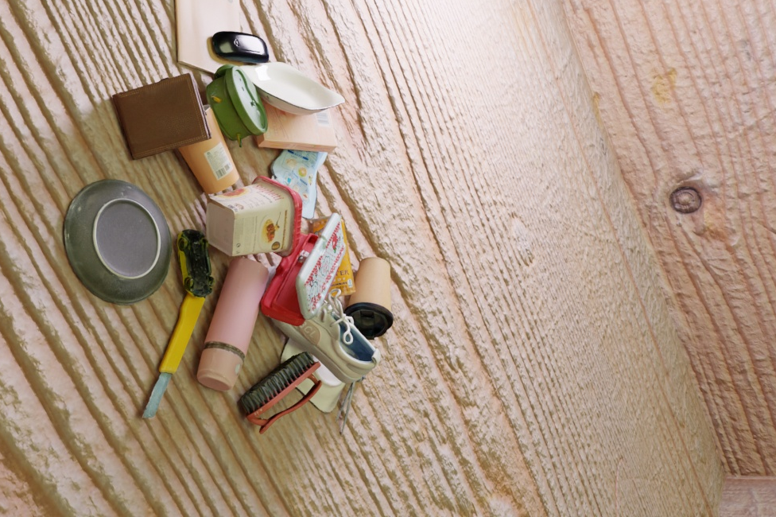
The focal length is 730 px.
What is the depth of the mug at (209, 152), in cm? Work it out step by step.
Edge pixels: (204, 106), (237, 182)
Actual size across the view ≈ 12.7 cm
Size in pixels = √((237 − 204)² + (182 − 106)²) = 83 px
Distance from the camera = focal length × actual size ÷ size in pixels = 730 × 12.7 ÷ 83 = 111.7 cm
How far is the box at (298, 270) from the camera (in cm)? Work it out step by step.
Edge pixels: (337, 213), (281, 322)
Actual size across the view ≈ 19.5 cm
Size in pixels = √((337 − 281)² + (322 − 213)²) = 123 px
Distance from the camera = focal length × actual size ÷ size in pixels = 730 × 19.5 ÷ 123 = 115.7 cm
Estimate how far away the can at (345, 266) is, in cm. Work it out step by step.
Edge pixels: (325, 216), (341, 294)
Actual size across the view ≈ 14.4 cm
Size in pixels = √((341 − 325)² + (294 − 216)²) = 80 px
Distance from the camera = focal length × actual size ÷ size in pixels = 730 × 14.4 ÷ 80 = 131.4 cm
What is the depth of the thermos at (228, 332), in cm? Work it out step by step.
Edge pixels: (253, 259), (210, 389)
Actual size across the view ≈ 20.9 cm
Size in pixels = √((253 − 210)² + (389 − 259)²) = 137 px
Distance from the camera = focal length × actual size ÷ size in pixels = 730 × 20.9 ÷ 137 = 111.4 cm
